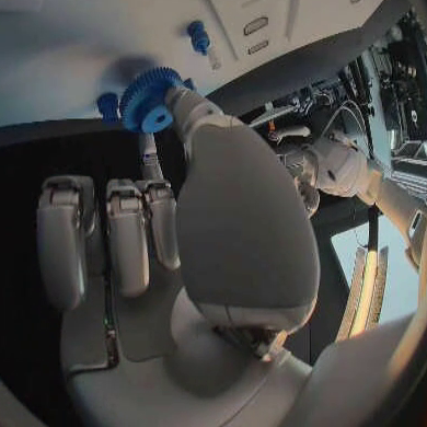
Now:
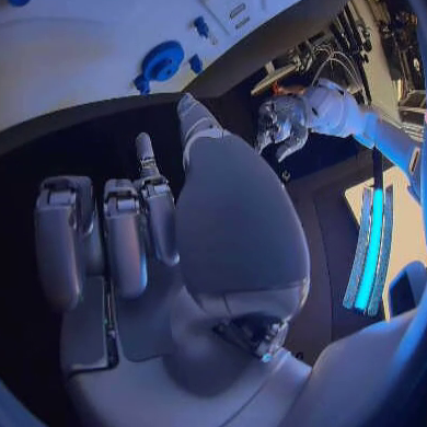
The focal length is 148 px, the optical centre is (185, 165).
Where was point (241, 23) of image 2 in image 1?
[256, 47]
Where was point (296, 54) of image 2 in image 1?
[296, 95]
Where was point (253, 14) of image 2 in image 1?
[274, 39]
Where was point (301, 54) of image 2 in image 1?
[302, 96]
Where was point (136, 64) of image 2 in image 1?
[95, 78]
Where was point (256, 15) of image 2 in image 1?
[277, 42]
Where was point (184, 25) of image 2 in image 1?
[172, 27]
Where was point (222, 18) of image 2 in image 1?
[232, 30]
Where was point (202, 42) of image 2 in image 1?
[197, 61]
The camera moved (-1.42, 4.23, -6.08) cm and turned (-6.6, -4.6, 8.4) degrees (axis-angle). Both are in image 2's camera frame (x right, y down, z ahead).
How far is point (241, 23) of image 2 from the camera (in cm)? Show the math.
Same point in image 1: (256, 47)
Lens distortion: too large to triangulate
Estimated depth: about 17.0 cm
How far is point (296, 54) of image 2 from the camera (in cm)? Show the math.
Same point in image 1: (296, 95)
Lens distortion: too large to triangulate
Estimated depth: about 105.0 cm
